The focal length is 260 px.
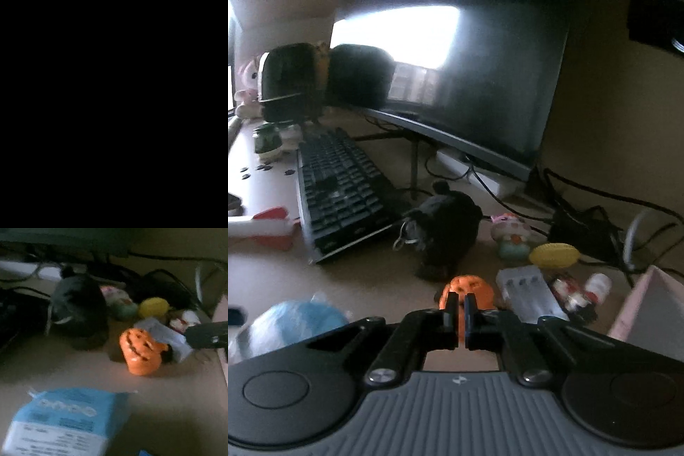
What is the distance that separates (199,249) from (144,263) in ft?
0.372

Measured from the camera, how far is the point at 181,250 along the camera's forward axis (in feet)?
1.540

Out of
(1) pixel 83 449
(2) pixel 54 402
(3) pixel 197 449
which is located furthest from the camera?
(3) pixel 197 449

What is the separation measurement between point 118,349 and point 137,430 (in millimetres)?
121

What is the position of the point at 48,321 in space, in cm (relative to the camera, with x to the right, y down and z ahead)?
(-7.4, -2.5, 28.8)

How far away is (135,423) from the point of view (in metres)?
0.222

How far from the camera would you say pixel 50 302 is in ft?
0.957

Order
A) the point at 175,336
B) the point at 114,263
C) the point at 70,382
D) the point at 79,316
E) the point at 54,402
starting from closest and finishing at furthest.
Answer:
the point at 54,402
the point at 70,382
the point at 79,316
the point at 175,336
the point at 114,263

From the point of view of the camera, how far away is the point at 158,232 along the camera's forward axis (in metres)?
0.461

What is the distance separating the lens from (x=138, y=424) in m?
0.220

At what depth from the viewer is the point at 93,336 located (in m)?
0.300

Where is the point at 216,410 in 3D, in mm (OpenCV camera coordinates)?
(113, 69, 258)

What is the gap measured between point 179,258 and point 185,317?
12.4 cm

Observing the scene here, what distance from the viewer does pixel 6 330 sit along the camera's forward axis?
253mm

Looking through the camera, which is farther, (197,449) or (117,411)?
(197,449)

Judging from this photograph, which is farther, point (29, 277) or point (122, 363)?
point (29, 277)

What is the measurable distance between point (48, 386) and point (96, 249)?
0.721ft

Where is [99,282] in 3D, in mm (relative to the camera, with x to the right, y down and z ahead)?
(-25, -114, 481)

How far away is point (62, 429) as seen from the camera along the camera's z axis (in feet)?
0.477

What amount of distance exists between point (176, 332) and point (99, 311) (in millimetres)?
117

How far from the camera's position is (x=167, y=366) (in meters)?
0.303

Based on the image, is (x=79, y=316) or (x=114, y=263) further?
(x=114, y=263)
